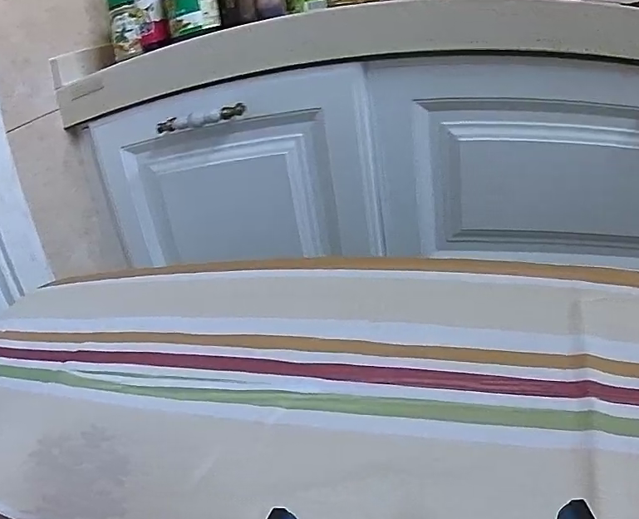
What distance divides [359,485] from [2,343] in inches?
13.29

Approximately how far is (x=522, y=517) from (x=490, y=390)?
6.9cm

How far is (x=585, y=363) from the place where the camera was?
0.211 metres

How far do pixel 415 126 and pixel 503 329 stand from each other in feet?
1.220

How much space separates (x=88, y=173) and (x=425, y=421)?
0.660 m

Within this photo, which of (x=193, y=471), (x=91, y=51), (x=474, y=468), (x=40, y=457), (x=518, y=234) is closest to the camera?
(x=474, y=468)

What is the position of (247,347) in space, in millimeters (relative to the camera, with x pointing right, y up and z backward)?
(-40, -46, -274)

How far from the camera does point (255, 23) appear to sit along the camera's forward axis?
53.9 cm

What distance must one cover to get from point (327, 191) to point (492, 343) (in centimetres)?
41.2

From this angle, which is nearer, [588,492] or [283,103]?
[588,492]

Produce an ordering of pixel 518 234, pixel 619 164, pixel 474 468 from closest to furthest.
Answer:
pixel 474 468 → pixel 619 164 → pixel 518 234

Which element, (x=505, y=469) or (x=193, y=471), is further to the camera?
(x=193, y=471)

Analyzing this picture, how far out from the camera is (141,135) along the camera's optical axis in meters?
0.644

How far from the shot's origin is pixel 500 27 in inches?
18.61

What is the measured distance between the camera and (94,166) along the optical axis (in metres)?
0.688

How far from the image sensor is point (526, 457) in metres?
0.170

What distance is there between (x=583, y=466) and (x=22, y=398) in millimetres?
317

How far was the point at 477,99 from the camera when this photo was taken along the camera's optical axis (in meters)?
0.529

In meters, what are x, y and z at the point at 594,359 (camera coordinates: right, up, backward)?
(0.129, -0.043, -0.213)

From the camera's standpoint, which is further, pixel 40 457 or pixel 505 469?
pixel 40 457

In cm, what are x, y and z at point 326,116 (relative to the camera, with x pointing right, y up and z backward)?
(0.2, 16.6, -57.7)

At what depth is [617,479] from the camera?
150mm

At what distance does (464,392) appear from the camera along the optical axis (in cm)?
21.0
